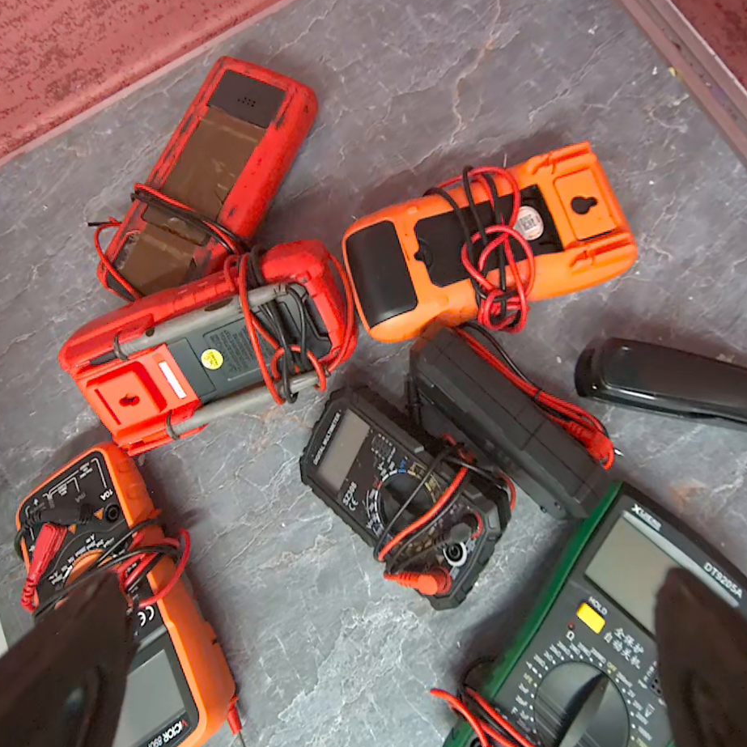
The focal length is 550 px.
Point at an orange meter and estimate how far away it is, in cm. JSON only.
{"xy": [87, 519], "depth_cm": 32.9}
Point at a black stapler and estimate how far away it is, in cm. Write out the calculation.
Location: (653, 377)
Opposite edges: (676, 417), (690, 353)
Apparent size = sqrt((690 - 676)^2 + (417 - 353)^2) = 66 px
True size: about 3.3 cm
Depth = focal length * true size / apparent size = 550 * 3.3 / 66 = 27.5 cm
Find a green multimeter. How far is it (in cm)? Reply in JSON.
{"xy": [572, 684], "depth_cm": 27.1}
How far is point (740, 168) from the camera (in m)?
0.356
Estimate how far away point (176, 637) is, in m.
0.302
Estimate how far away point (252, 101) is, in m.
0.396
